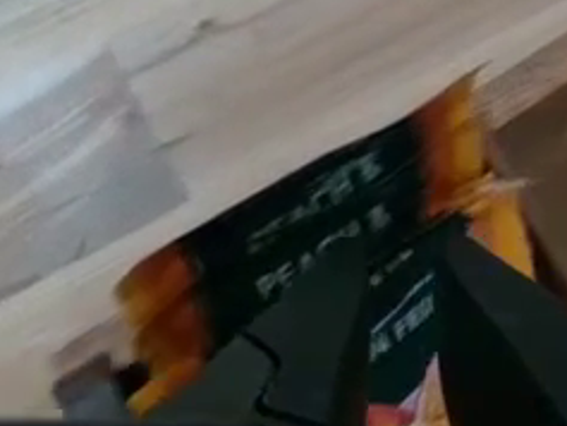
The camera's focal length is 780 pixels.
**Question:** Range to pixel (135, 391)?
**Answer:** It's about 10.8 cm away.

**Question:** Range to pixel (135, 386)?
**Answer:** It's about 10.9 cm away.

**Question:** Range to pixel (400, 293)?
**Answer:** It's about 12.2 cm away.

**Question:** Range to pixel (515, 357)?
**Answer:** It's about 7.1 cm away.

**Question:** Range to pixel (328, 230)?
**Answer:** It's about 11.8 cm away.

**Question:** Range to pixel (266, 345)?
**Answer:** It's about 7.4 cm away.

